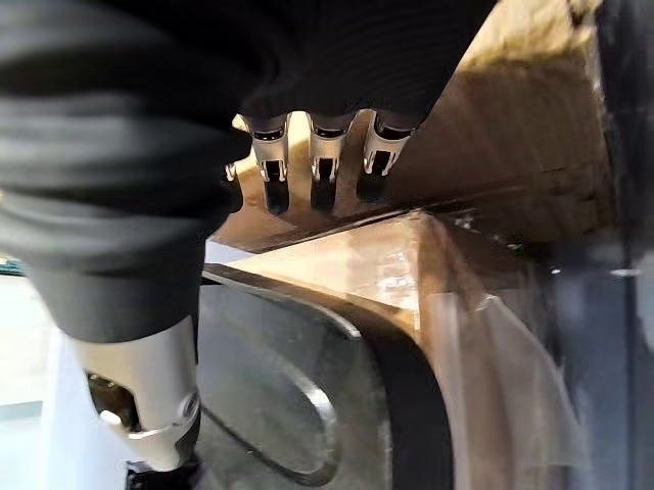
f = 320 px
* **the point at (131, 340) to the point at (145, 239) straight line (centimetres):** 2.4
* **the point at (145, 239) depth from viewpoint (centimetres):** 5.4
* **viewer distance to the point at (401, 274) (centimetres):** 14.1
